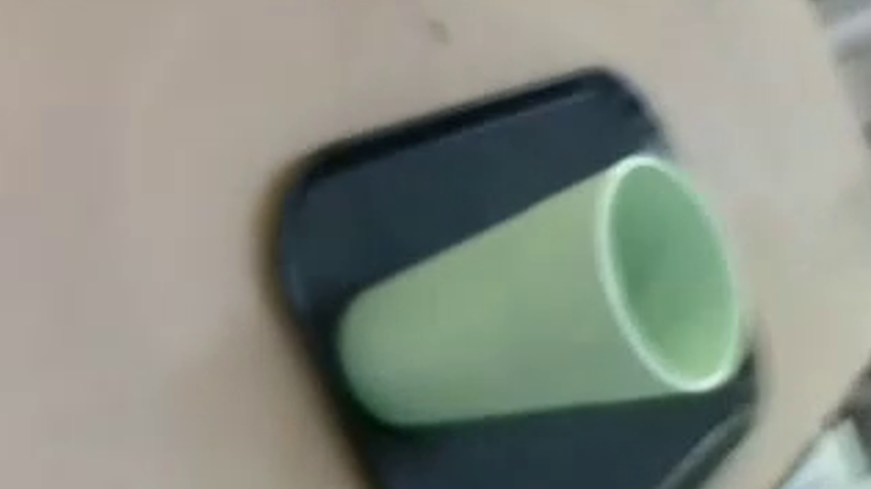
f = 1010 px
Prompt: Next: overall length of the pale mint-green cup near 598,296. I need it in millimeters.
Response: roughly 165 millimeters

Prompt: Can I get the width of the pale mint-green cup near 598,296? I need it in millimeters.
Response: roughly 74 millimeters

